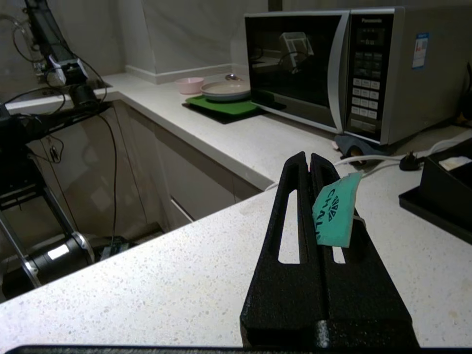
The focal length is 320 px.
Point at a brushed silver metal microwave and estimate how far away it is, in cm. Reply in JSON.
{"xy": [357, 70], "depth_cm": 64.9}
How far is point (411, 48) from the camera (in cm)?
61.2
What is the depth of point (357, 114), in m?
0.69
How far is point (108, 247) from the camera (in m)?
1.27
